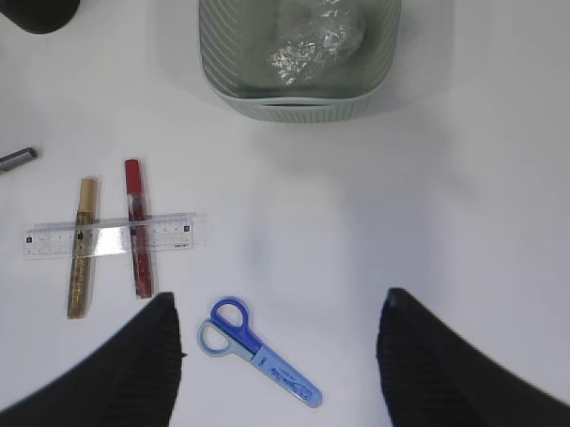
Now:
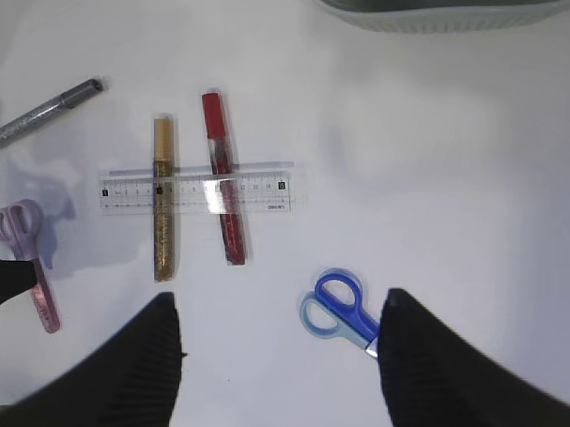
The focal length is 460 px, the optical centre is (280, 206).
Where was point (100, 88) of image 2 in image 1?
[35, 155]
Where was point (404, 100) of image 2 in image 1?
[276, 168]
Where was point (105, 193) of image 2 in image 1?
[29, 240]
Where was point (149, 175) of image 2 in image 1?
[72, 225]
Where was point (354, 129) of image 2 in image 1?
[242, 187]
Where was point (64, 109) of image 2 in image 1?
[0, 171]
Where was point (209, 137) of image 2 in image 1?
[128, 193]
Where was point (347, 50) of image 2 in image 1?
[237, 133]
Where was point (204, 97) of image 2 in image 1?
[126, 162]
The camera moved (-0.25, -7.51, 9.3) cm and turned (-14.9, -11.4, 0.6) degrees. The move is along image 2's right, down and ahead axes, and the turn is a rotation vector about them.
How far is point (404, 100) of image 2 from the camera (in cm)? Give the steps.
Match in image 1: (276, 168)
Lens distortion: small
Without the rotation = (276, 168) rotated by (14.9, 11.4, -0.6) degrees = (371, 39)
Shift in y = 39 - 100 = -61 px
Pixels from centre = 39 - 206 = -167 px
Depth = (focal length * move down - pixels from centre * move ahead) / shift = (460 * (-7.51) - (-167) * 9.3) / (-61) = (-3454.6 - (-1553.1)) / (-61) = -1901.5 / (-61) = 31.2 cm
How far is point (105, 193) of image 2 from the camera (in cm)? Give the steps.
Match in image 1: (29, 240)
Lens distortion: small
Without the rotation = (29, 240) rotated by (14.9, 11.4, -0.6) degrees = (135, 123)
Shift in y = 123 - 193 = -70 px
Pixels from centre = 123 - 206 = -83 px
Depth = (focal length * move down - pixels from centre * move ahead) / shift = (460 * (-7.51) - (-83) * 9.3) / (-70) = (-3454.6 - (-771.9)) / (-70) = -2682.7 / (-70) = 38.3 cm
